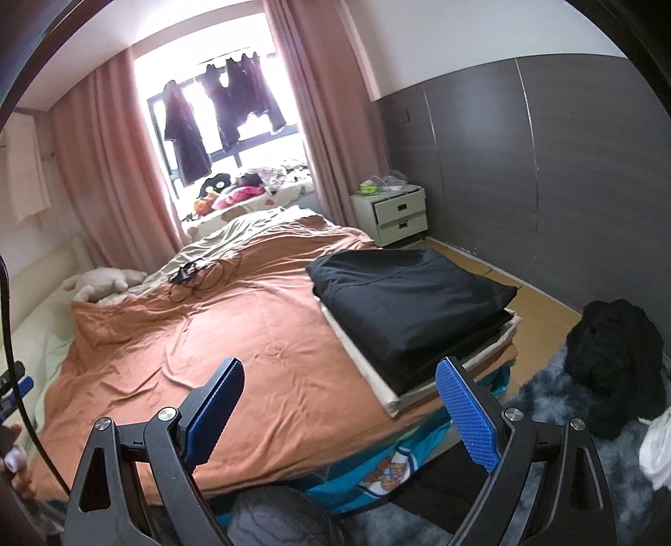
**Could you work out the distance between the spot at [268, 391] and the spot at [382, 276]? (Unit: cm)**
The distance is about 33.1 cm.

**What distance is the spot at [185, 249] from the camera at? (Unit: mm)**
About 1475 mm from the camera.

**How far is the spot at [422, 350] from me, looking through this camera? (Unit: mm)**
Roughly 324 mm.

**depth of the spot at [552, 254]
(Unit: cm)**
92.1 cm, roughly.

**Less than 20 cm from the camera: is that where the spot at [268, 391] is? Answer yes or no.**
no

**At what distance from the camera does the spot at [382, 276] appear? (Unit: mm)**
It's about 518 mm away.

